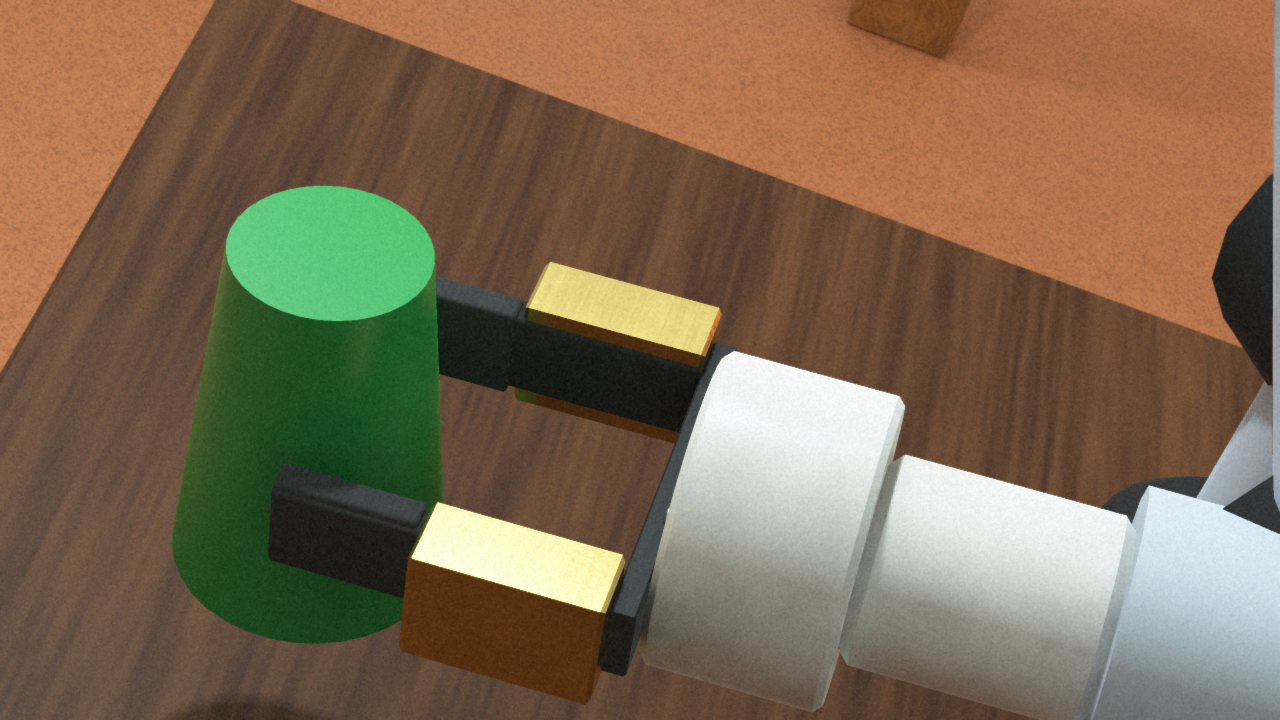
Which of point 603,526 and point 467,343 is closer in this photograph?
point 467,343

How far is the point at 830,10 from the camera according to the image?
2.322m

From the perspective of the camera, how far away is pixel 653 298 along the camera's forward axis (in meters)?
0.701

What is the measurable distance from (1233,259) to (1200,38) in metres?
1.709

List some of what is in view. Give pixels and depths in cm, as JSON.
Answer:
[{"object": "cup", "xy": [309, 400], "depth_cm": 64.6}]

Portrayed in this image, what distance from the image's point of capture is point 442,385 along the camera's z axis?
0.873 metres

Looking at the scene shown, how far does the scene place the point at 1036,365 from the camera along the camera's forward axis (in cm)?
97.3

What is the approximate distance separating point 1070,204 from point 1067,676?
160.3 centimetres

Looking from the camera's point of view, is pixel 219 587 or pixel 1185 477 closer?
pixel 219 587

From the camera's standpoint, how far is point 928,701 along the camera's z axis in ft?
2.736

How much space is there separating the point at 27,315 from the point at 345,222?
1.149 meters

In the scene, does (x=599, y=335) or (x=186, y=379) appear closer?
(x=599, y=335)

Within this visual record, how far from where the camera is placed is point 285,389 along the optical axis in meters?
0.645

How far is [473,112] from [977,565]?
38.9cm

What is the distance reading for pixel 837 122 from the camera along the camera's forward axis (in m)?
2.202

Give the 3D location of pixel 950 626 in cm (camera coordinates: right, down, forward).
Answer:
(6.8, 5.8, 64.1)

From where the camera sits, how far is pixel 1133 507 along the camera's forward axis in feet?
2.862

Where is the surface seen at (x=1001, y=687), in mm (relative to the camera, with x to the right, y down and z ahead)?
(79, 72, 647)
